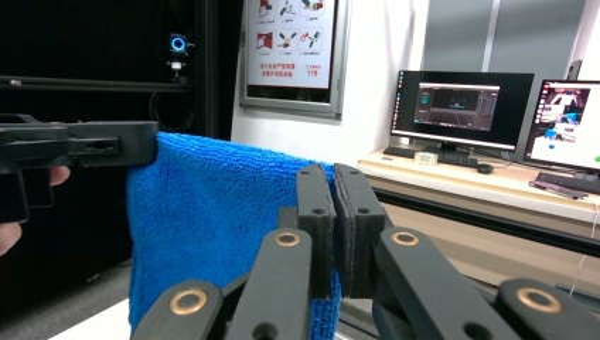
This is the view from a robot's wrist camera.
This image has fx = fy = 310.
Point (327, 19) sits 1.4 metres from the camera.
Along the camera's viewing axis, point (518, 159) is 1.5 metres out.
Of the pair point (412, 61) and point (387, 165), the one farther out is point (412, 61).
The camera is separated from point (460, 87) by 1.5 metres.
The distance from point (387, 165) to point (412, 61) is 0.8 metres.
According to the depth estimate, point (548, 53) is 1.5 metres from the camera.
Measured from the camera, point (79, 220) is 1.4 metres away.
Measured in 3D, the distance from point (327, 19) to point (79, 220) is 1.4 metres.
